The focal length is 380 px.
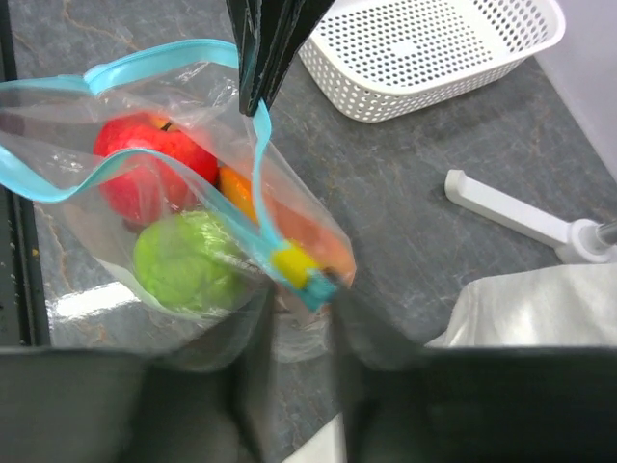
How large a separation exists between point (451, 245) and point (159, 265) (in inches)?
13.12

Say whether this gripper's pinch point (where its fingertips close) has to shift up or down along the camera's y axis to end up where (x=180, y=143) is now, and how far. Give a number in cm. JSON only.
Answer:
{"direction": "up", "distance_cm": 7.4}

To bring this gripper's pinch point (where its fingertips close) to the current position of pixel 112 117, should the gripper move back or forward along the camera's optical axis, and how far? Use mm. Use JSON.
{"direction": "forward", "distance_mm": 71}

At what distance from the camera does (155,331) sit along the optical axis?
13.43 inches

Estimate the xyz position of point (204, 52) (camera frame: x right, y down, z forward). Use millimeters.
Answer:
(-60, -105, 218)

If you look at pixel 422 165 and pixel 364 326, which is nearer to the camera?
pixel 364 326

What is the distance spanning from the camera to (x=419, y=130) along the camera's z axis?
0.486 metres

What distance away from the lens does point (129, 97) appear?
21.8cm

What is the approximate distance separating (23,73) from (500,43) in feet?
2.064

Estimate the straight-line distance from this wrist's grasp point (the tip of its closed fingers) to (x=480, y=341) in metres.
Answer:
0.075

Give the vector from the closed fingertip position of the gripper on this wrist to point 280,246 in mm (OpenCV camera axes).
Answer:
(-7, -16, -24)

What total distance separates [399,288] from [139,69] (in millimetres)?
310

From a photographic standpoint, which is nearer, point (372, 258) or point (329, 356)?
point (329, 356)

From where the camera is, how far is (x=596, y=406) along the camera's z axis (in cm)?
3.1

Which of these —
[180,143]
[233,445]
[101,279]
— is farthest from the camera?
[101,279]

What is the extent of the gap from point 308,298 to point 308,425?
0.263m

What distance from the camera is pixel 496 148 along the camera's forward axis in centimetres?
49.9

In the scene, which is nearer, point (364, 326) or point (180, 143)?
point (364, 326)

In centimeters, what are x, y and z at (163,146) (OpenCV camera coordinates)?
(-8.5, -5.1, 22.2)

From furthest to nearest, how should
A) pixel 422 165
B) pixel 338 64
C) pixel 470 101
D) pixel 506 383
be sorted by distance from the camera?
pixel 470 101 > pixel 422 165 > pixel 338 64 > pixel 506 383

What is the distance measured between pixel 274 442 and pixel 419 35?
55.5 cm

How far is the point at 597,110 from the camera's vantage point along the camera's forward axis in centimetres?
53.3

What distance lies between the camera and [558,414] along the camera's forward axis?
0.101 ft

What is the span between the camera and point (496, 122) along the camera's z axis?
51.6 cm

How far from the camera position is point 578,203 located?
49.0 centimetres

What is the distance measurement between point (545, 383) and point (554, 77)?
27.35 inches

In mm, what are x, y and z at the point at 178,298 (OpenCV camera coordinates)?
(-71, 37, 208)
